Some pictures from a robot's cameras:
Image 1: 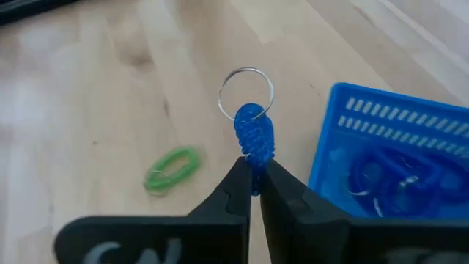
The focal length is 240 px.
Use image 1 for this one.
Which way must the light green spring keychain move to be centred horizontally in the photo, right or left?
Right.

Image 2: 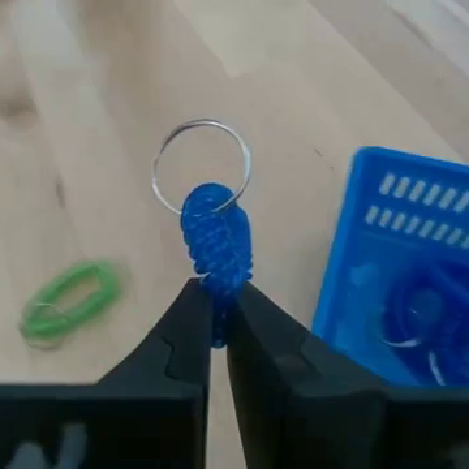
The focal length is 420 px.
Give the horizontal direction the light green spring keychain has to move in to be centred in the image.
Right.

